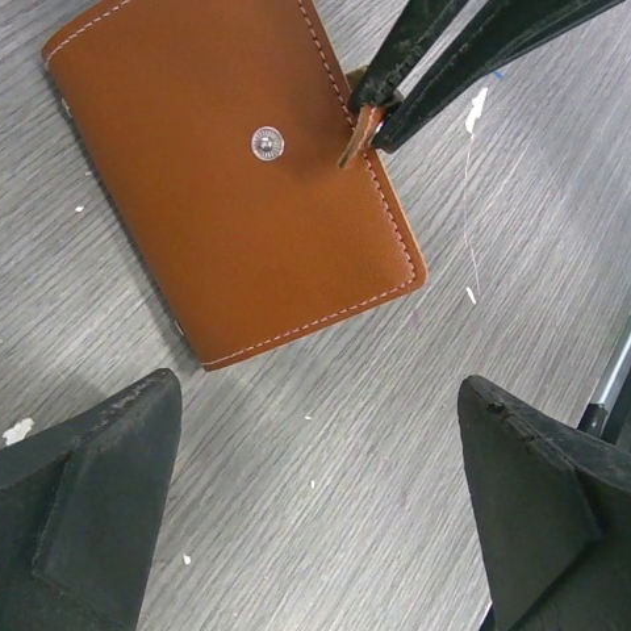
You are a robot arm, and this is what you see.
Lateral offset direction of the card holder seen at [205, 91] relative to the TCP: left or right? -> left
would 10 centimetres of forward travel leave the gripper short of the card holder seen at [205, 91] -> Nope.
